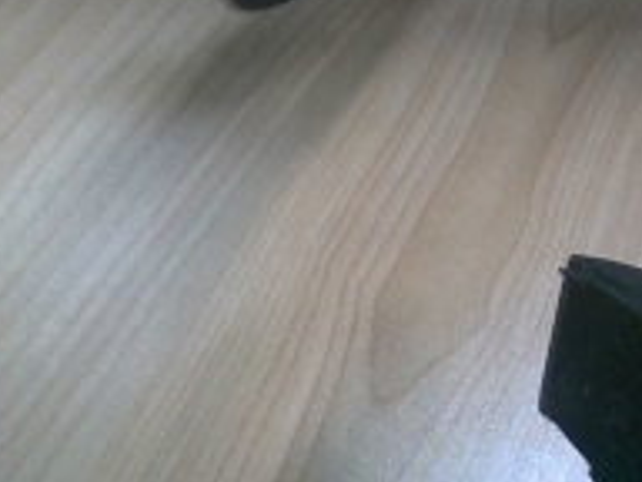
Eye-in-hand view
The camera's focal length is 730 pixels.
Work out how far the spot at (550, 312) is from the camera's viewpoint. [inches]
About 6.7 in
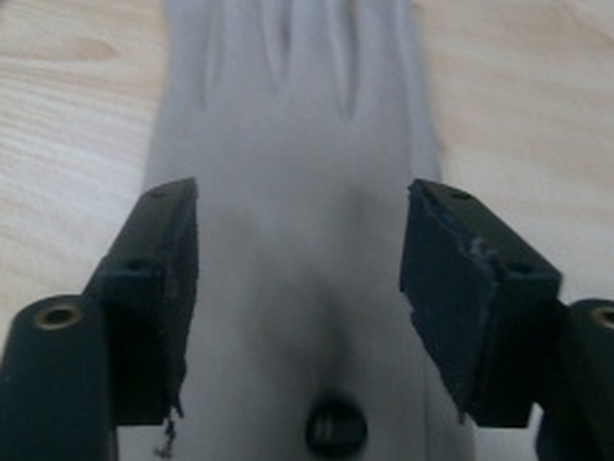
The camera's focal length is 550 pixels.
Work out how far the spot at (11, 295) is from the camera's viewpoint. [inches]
About 5.6 in
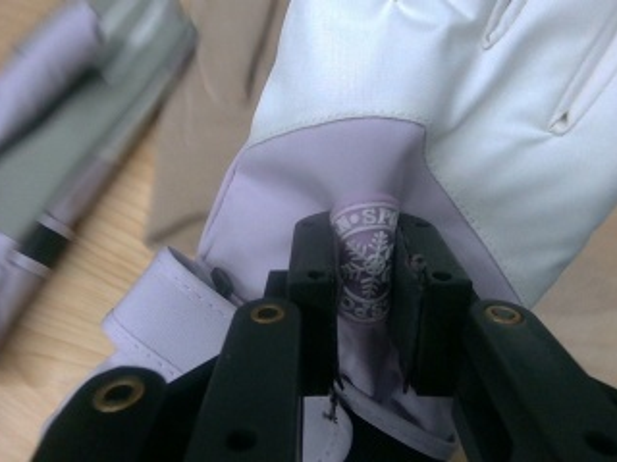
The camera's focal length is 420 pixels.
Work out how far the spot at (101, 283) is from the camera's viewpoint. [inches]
About 8.0 in
